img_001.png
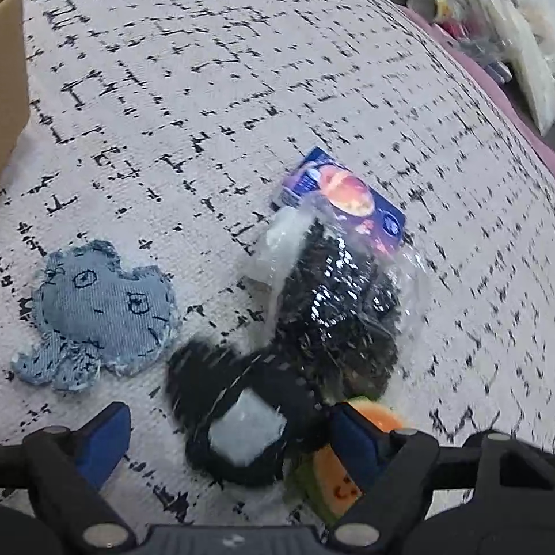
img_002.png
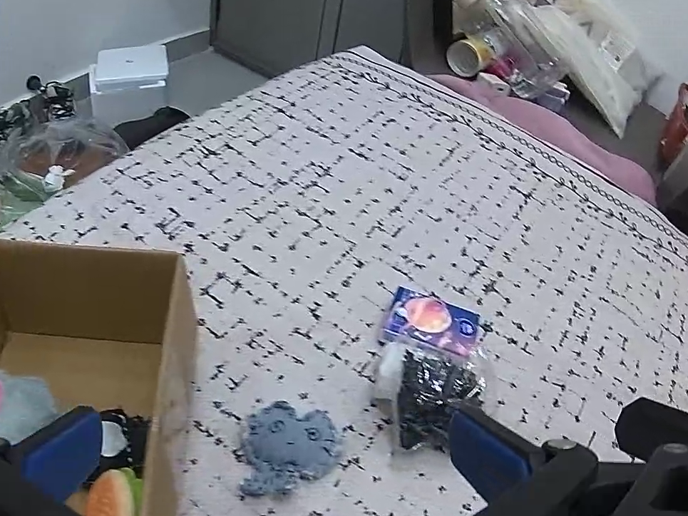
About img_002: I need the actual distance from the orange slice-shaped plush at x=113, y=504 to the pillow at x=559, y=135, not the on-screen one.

27.5 in.

